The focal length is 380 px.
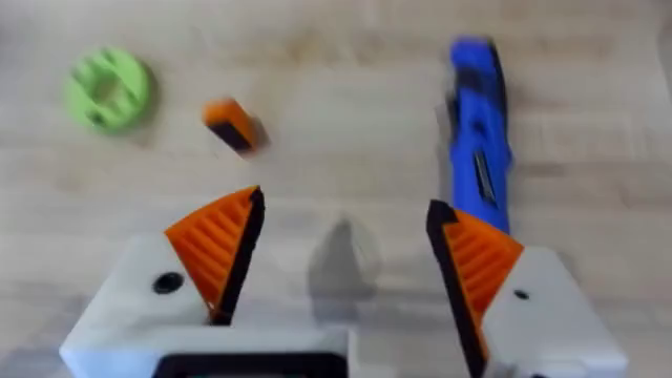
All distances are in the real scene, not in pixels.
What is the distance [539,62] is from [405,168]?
6.75 inches

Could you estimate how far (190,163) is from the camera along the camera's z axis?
1.277 ft

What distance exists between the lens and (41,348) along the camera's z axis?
363mm

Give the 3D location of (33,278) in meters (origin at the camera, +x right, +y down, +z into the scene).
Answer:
(-0.303, 0.094, 0.378)

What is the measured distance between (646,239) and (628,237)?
0.050ft

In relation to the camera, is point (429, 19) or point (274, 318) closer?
point (274, 318)

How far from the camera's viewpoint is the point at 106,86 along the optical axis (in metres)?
0.400

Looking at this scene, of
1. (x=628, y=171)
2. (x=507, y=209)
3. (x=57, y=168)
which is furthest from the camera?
(x=57, y=168)

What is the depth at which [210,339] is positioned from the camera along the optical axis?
117 mm

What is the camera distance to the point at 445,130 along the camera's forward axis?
0.377m

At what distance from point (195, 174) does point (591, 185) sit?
15.00 inches

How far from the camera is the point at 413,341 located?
0.341 metres

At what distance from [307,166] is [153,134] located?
16.4 cm

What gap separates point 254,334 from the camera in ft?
0.388

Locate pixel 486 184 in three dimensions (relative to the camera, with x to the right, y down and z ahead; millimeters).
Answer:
(122, 1, 323)

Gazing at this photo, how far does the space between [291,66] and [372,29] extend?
0.092 metres

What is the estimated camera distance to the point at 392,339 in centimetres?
34.3

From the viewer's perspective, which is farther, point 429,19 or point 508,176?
point 429,19

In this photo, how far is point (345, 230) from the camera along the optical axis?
0.366 m

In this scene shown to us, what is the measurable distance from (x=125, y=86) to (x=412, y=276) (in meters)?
0.340

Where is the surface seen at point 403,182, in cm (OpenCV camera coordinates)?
(6.1, -0.1, 37.0)

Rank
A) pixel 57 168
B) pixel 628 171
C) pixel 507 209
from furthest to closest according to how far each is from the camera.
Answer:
pixel 57 168
pixel 628 171
pixel 507 209

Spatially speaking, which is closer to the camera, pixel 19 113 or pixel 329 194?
pixel 329 194
